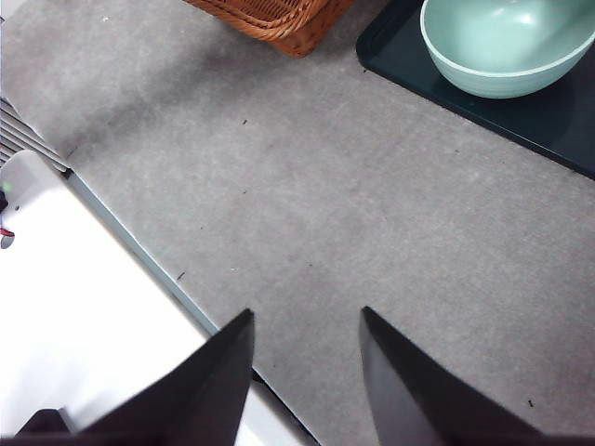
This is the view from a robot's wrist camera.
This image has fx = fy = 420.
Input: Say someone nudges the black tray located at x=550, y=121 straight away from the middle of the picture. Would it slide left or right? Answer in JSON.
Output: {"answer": "right"}
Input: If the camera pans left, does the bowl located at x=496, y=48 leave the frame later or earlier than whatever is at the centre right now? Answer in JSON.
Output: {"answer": "earlier"}
